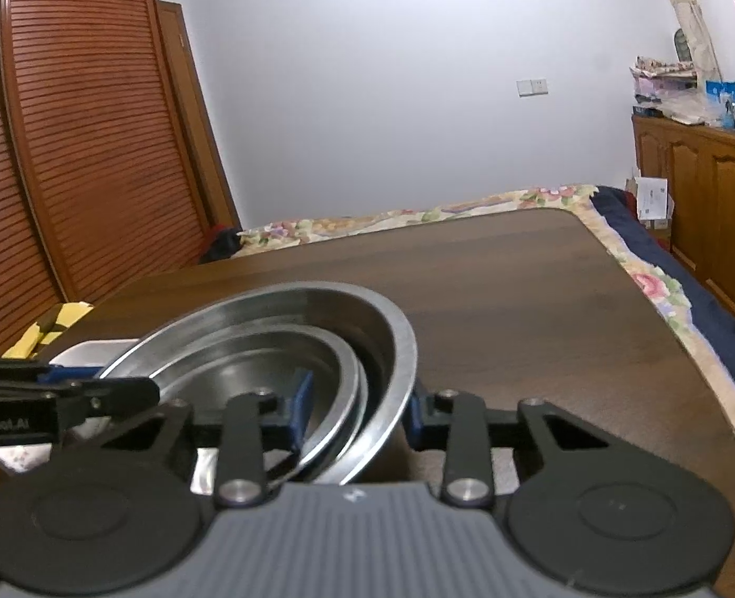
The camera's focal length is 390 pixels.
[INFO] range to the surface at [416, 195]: 86.2 inches
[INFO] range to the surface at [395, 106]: 77.8 inches
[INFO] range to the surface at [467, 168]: 80.6 inches
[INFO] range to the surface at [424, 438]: 3.8 inches
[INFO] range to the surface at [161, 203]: 48.3 inches
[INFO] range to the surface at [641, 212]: 61.4 inches
